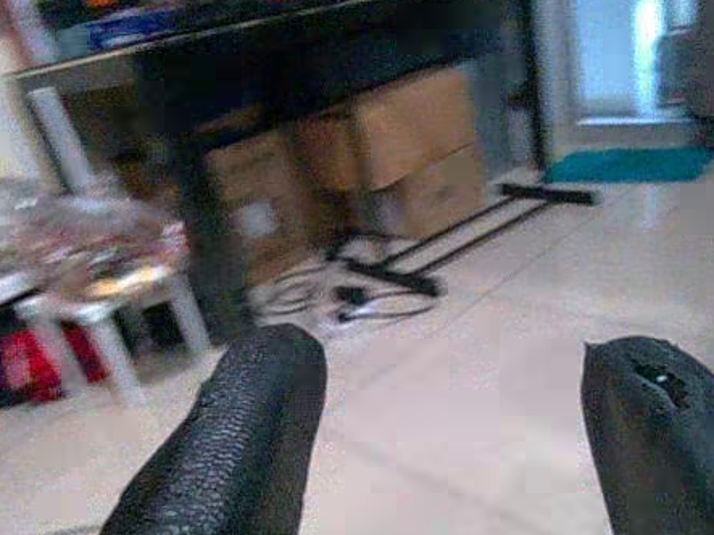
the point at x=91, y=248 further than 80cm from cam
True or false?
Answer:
True
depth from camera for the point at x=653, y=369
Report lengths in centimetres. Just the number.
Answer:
7.9
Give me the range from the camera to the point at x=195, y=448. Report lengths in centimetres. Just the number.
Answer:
6.6
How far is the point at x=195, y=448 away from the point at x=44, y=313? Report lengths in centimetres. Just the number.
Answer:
144.7
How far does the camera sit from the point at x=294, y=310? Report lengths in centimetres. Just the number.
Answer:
165.0
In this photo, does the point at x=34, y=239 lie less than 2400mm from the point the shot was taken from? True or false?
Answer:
True
